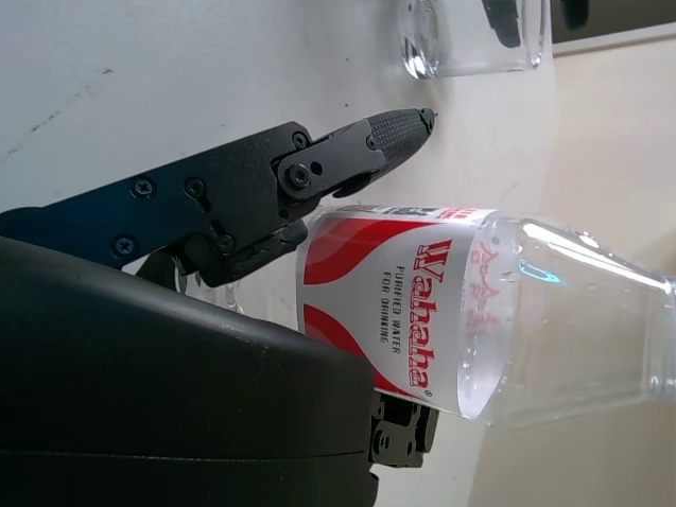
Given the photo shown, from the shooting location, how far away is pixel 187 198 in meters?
0.078

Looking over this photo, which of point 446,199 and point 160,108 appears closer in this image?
point 160,108

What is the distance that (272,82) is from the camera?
19.4 centimetres

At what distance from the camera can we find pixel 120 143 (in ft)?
0.459

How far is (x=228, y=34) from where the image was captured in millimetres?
172

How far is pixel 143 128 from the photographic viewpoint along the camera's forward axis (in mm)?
146

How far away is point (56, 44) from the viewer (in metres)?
0.123

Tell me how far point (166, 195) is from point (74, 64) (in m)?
0.085

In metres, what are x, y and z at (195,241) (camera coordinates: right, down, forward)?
(-0.028, -0.002, 0.082)

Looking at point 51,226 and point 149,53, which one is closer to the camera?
point 51,226

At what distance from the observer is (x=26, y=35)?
11.7cm

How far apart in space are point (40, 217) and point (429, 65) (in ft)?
0.953

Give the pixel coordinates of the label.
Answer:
(406, 302)

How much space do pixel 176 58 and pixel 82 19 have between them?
0.032 m

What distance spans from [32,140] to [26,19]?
0.033 m

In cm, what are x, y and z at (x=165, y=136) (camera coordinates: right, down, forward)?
(-6.3, -4.3, 15.3)

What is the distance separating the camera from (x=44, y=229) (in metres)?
0.065

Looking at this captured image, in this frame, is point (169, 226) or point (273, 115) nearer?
point (169, 226)
